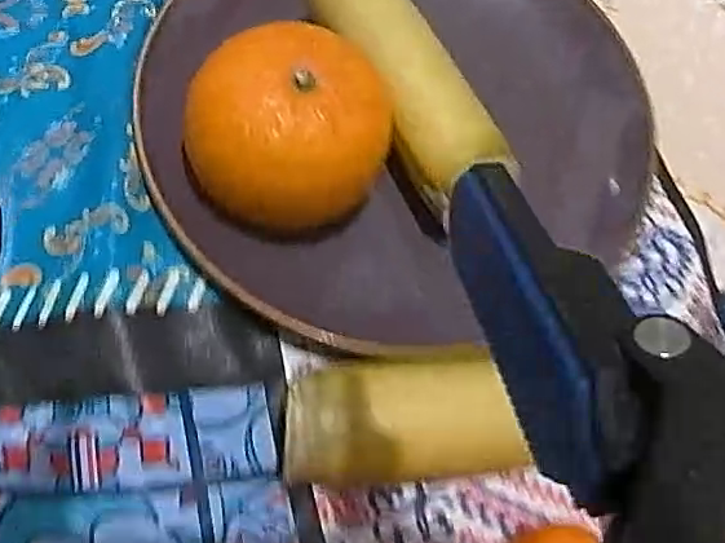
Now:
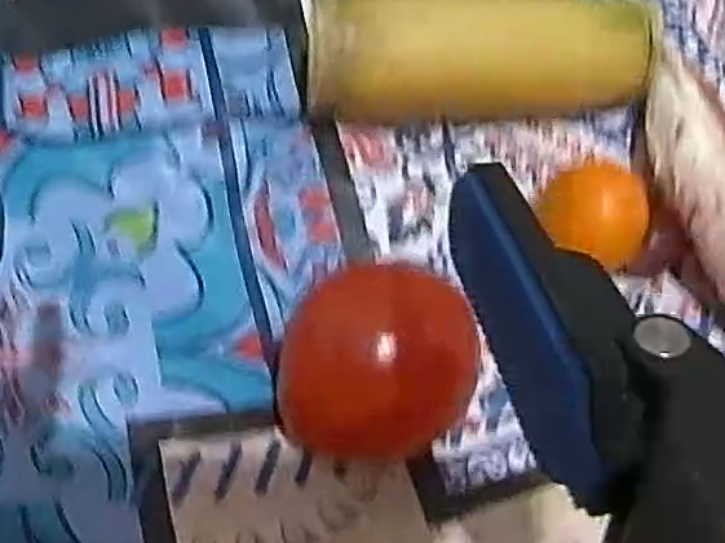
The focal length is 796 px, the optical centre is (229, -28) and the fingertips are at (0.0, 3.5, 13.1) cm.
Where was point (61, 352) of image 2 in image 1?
out of view
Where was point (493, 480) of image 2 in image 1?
out of view
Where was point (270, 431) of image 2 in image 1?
out of view
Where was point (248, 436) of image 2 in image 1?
out of view
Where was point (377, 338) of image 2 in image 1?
out of view
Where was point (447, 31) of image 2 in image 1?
[424, 414]
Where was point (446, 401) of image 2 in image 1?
out of view
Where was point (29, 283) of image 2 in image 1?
out of view
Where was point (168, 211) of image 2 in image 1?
out of view
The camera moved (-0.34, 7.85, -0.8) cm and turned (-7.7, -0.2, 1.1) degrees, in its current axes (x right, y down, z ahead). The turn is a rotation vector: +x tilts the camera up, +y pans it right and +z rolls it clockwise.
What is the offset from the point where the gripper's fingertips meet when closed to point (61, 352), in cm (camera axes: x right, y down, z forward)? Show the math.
Same point in image 1: out of view, so can't triangulate
Depth: about 17.2 cm
Right of the camera: about -4.0 cm
Down from the camera: about 9.1 cm
From the fingertips = (right, down, depth) - fingertips = (-4.0, 9.1, 17.2) - (0.0, 3.5, 13.1) = (-4.0, 5.6, 4.1) cm
Between the fingers? no
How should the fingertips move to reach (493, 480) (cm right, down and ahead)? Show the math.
Same point in image 1: out of view, so can't triangulate
Depth: about 15.6 cm
Right of the camera: about 6.4 cm
Down from the camera: about 12.3 cm
From the fingertips = (right, down, depth) - fingertips = (6.4, 12.3, 15.6) - (0.0, 3.5, 13.1) = (6.4, 8.8, 2.5) cm
Between the fingers? no
